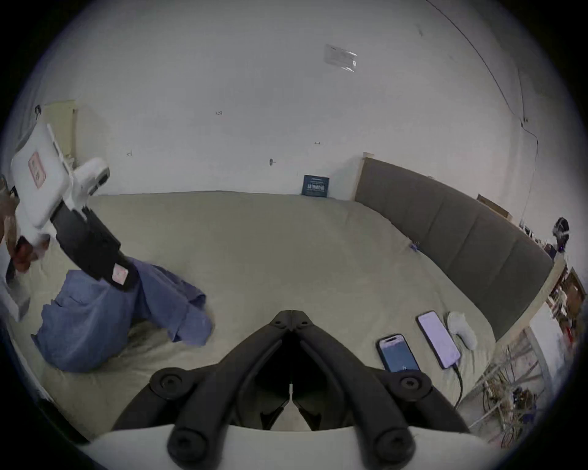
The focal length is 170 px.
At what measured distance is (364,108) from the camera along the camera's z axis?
884 mm

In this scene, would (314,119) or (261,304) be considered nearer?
(261,304)

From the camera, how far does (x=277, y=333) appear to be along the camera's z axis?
3.15 inches

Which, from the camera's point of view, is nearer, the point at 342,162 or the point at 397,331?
the point at 397,331

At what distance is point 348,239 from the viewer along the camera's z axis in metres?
0.613

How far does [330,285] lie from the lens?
41.2cm

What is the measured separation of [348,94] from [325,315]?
1.200m

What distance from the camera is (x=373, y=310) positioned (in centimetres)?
35.0

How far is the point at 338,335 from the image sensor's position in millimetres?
297

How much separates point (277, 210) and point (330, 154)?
0.562 meters

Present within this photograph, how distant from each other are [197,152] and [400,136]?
1.401m

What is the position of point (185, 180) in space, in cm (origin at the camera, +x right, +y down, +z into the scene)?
(-67.1, -34.1, 90.6)

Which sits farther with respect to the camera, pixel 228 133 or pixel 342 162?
pixel 342 162

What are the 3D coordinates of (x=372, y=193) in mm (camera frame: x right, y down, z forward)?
(452, -241, 921)

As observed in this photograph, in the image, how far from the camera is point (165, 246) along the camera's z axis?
1.419 ft

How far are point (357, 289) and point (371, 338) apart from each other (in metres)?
0.136

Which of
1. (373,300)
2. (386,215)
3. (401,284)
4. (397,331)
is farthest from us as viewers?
(386,215)

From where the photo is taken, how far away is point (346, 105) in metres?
0.867

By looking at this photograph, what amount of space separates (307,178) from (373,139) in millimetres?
552

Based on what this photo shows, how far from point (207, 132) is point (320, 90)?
0.712 meters

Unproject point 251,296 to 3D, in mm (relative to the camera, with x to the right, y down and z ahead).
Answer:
(-92, 130, 353)

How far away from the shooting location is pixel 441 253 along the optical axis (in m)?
0.490

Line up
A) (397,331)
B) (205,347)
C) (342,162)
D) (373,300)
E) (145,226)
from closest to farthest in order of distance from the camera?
(205,347) → (397,331) → (373,300) → (145,226) → (342,162)
